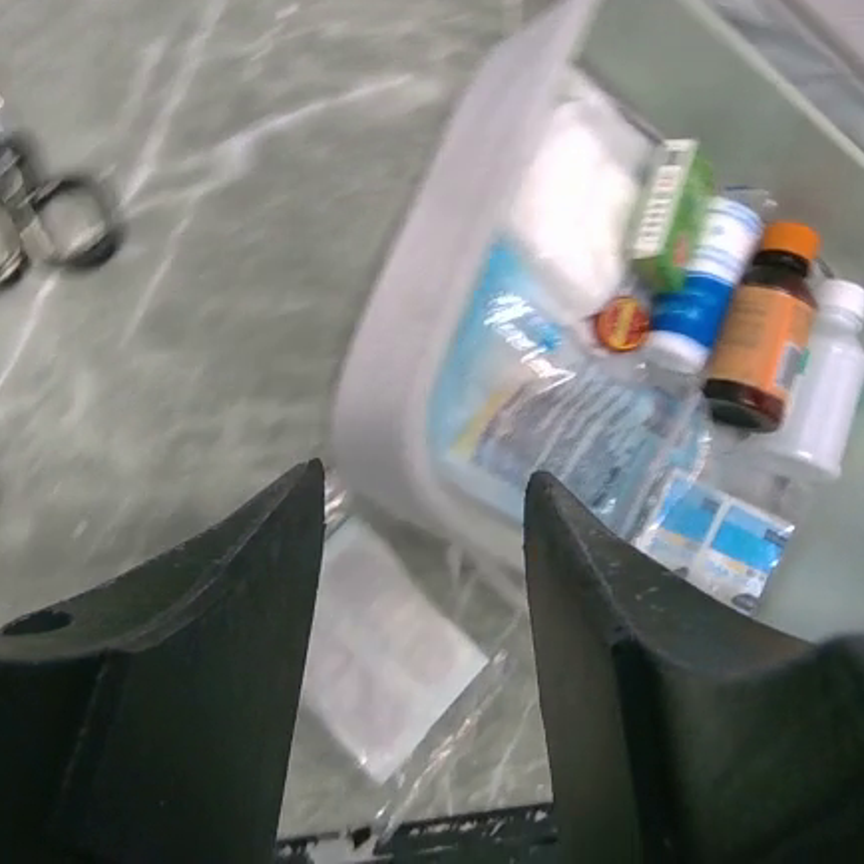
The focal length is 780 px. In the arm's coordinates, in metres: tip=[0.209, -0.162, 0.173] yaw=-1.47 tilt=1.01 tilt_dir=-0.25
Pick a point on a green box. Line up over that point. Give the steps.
Green box: at (667, 217)
Spot straight below the gripper: (232, 449)
Gap right in the image ≈ 0.169 m
Gap up in the image ≈ 0.101 m
Image right, in the arm's axes = (cos(yaw), sin(yaw)) = (cos(-1.47), sin(-1.47)) = (0.101, -0.995)
Image up, in the arm's axes = (-sin(yaw), cos(yaw)) = (0.995, 0.101)
Move = gap right × image right + gap up × image up = 0.169 × (0.101, -0.995) + 0.101 × (0.995, 0.101) = (0.118, -0.158) m
Goal = tip + move = (0.209, -0.162) + (0.118, -0.158) = (0.327, -0.320) m
Distance to move = √(0.118² + (-0.158)²) = 0.197 m
Lined up before moving (within 0.02 m)? 0.197 ≥ 0.02, so no
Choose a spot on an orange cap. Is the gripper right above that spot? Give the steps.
Orange cap: at (787, 235)
Spot straight below the gripper: (232, 449)
Gap right in the image ≈ 0.251 m
Gap up in the image ≈ 0.104 m
Image right, in the arm's axes = (cos(yaw), sin(yaw)) = (cos(-1.47), sin(-1.47)) = (0.101, -0.995)
Image up, in the arm's axes = (-sin(yaw), cos(yaw)) = (0.995, 0.101)
Move = gap right × image right + gap up × image up = 0.251 × (0.101, -0.995) + 0.104 × (0.995, 0.101) = (0.129, -0.239) m
Goal = tip + move = (0.209, -0.162) + (0.129, -0.239) = (0.338, -0.401) m
Distance to move = √(0.129² + (-0.239)²) = 0.272 m
Lined up (within 0.02 m)? 0.272 ≥ 0.02, so no
